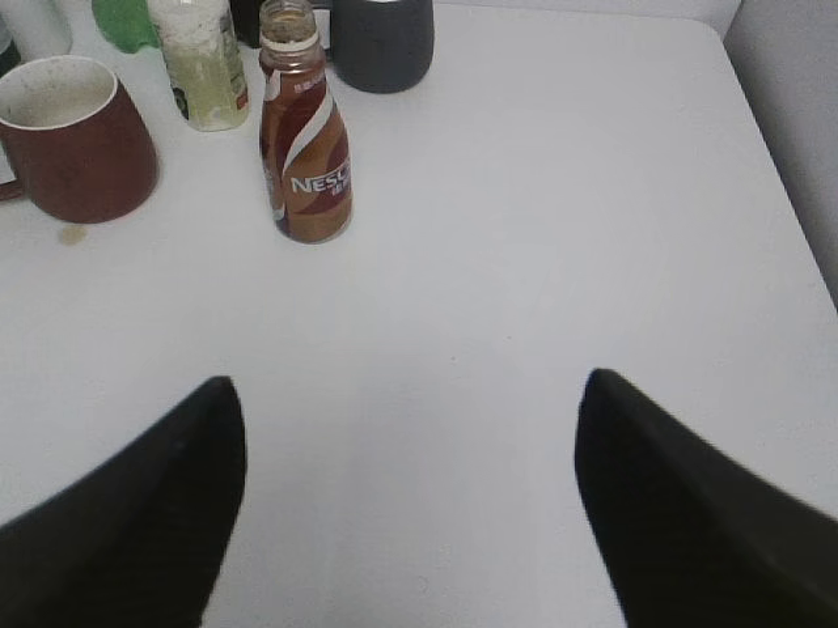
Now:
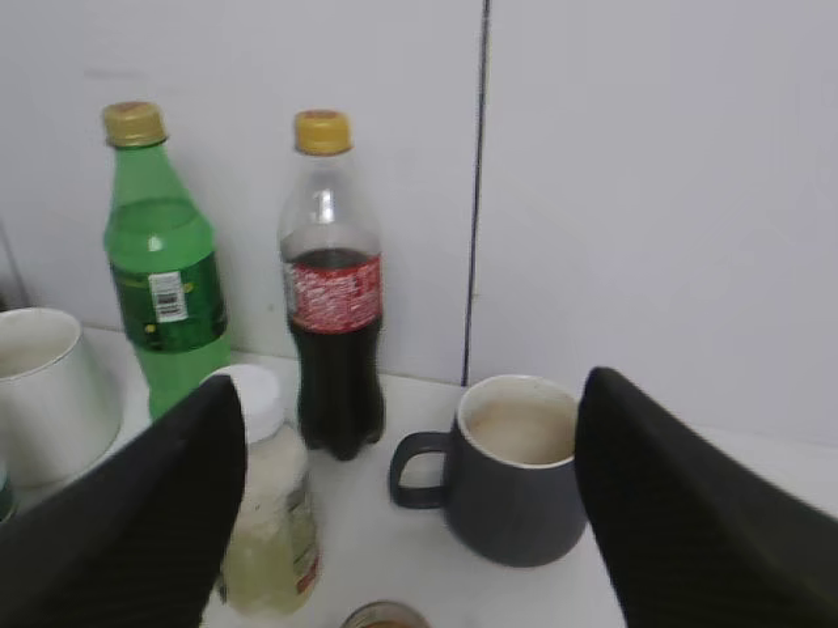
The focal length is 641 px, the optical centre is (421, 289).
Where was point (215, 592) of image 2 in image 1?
[178, 115]
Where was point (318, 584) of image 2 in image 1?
[251, 110]
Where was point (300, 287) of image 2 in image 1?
out of view
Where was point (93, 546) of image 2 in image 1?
on the gripper
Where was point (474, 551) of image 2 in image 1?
[357, 88]
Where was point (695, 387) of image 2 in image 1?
out of view
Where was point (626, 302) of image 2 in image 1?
out of view
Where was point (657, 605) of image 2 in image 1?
on the gripper
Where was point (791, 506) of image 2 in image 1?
on the gripper
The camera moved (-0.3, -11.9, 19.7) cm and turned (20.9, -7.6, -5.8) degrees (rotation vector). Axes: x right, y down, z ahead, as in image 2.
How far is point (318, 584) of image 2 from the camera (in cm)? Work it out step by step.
Match in image 1: (251, 110)
Lens distortion: small
Without the rotation = (251, 110) rotated by (-20.9, 7.6, 5.8) degrees = (351, 339)
Disparity in y = 339 − 584 = -245 px
Pixels from centre = 339 − 289 = 50 px
Depth = (focal length × move down − pixels from centre × move ahead) ÷ disparity = (641 × (-11.9) − 50 × 19.7) ÷ (-245) = (-7627.9 − 985) ÷ (-245) = -8612.9 ÷ (-245) = 35.2 cm
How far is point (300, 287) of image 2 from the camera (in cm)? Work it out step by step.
Match in image 1: out of view, so can't triangulate
Depth ≈ 36.9 cm
